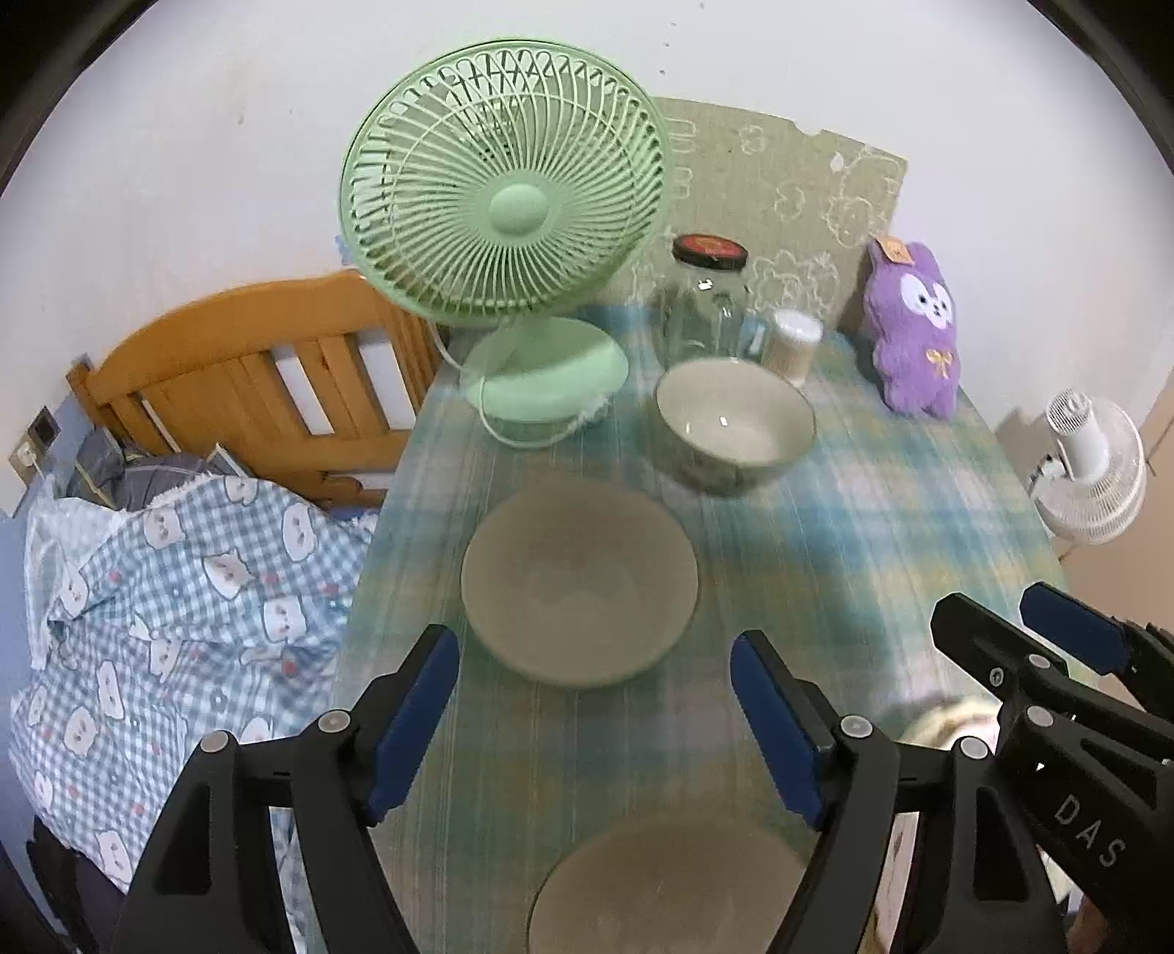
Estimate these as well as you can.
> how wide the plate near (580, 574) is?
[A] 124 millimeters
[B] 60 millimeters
A
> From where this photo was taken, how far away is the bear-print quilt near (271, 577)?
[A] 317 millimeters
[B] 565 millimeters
B
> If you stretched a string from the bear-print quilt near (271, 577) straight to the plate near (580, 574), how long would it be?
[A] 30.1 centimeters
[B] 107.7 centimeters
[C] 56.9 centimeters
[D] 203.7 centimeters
C
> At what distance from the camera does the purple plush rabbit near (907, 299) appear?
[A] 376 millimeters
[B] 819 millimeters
A
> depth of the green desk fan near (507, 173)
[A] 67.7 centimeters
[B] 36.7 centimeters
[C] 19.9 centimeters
C
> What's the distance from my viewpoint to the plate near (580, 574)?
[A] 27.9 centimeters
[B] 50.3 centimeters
A
